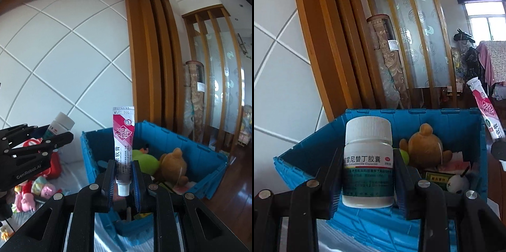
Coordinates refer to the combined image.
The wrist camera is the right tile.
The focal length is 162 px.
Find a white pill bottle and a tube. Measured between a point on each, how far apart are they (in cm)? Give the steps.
White pill bottle: pixel (367, 163), depth ~ 9.4 cm
Tube: pixel (486, 115), depth ~ 11.4 cm
Gap in the image plane ~ 10.9 cm
Depth gap = 11.4 - 9.4 = 2.0 cm
Distance = sqrt(gap in the image plane**2 + depth gap**2) = sqrt(10.9**2 + 2.0**2) = 11.1 cm
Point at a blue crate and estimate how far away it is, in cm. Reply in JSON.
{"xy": [446, 118], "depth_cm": 48.7}
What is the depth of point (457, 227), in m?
0.055
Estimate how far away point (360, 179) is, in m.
0.090
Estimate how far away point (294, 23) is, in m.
0.729
